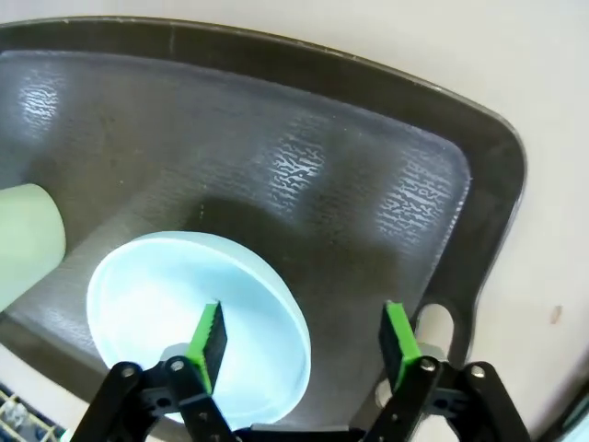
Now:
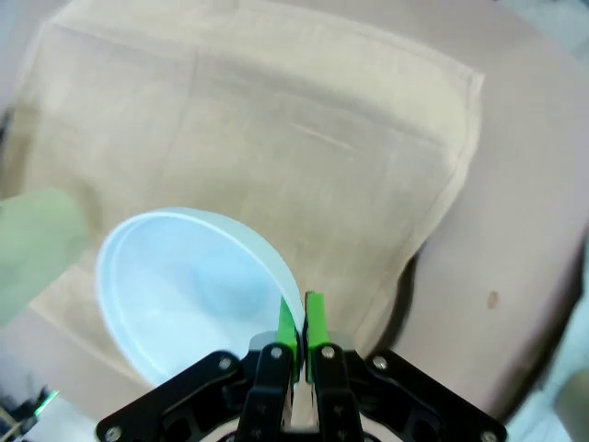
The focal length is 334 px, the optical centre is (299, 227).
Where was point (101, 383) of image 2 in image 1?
hidden
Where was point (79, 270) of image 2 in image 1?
[61, 322]
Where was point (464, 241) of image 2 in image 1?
[528, 253]
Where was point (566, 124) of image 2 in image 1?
out of view
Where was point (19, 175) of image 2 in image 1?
out of view
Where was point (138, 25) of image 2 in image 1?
[67, 15]
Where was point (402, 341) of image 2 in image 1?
hidden
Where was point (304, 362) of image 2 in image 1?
on the gripper
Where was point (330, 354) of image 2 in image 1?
on the gripper
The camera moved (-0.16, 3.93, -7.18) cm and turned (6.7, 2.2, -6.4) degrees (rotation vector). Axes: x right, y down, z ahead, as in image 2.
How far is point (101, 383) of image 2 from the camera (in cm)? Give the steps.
Match in image 1: hidden, so can't triangulate
Depth by eye: about 30.8 cm
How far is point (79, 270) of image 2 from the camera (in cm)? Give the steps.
Match in image 1: (61, 322)
Lens distortion: too large to triangulate
Depth by eye: about 27.7 cm
